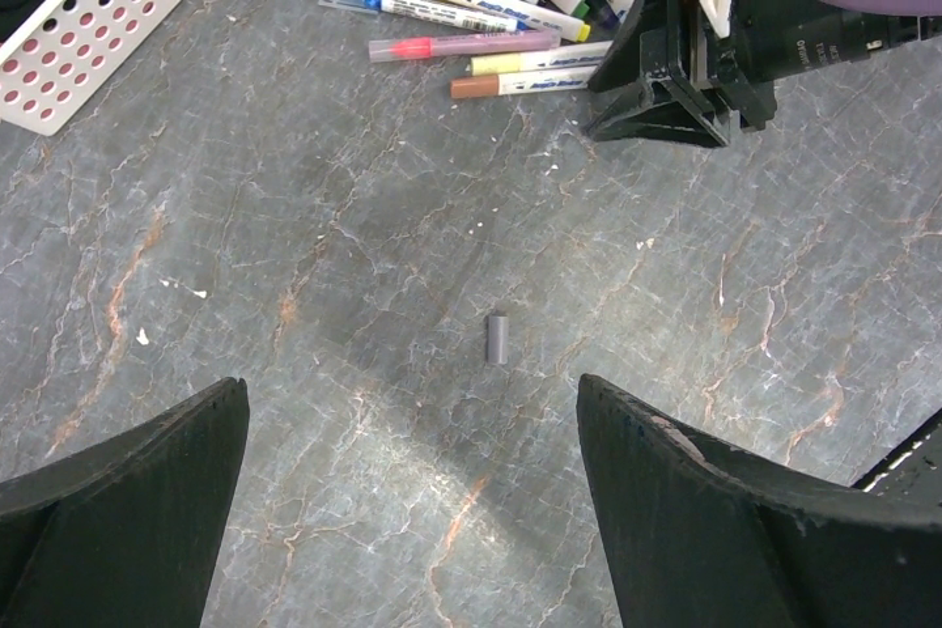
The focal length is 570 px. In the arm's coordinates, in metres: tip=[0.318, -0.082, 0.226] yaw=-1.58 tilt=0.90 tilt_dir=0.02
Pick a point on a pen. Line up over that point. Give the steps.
Pen: at (529, 39)
Where the gripper would land: (424, 348)
Gap right in the image ≈ 0.066 m
Gap up in the image ≈ 0.191 m
Image right, in the arm's axes = (cos(yaw), sin(yaw)) = (cos(-1.58), sin(-1.58)) = (-0.009, -1.000)
Image up, in the arm's axes = (-sin(yaw), cos(yaw)) = (1.000, -0.009)
Move = gap right * image right + gap up * image up = 0.066 * (-0.009, -1.000) + 0.191 * (1.000, -0.009) = (0.190, -0.068) m
Goal = tip + move = (0.318, -0.082) + (0.190, -0.068) = (0.508, -0.150) m
Length of the move = sqrt(0.190^2 + (-0.068)^2) = 0.202 m
Already lined up (within 0.02 m)? 0.202 >= 0.02, so no
